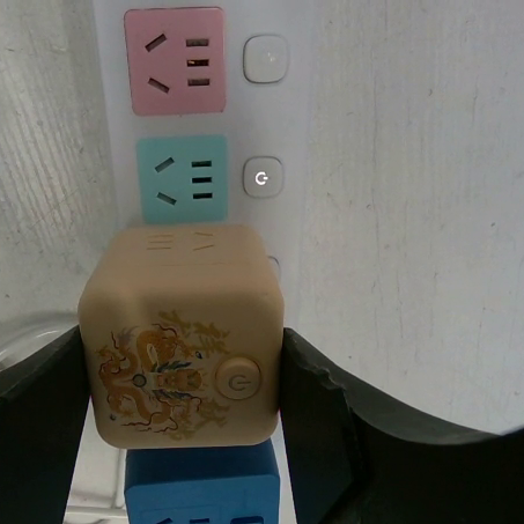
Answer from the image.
Query: Estimate the width of the tan cube @ (183, 305): is it below 10 cm? Format: JSON
Result: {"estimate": true}
Query: Given the tan cube @ (183, 305), is the pink socket down or up from it in the picture? Format: JSON
Result: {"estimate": "up"}
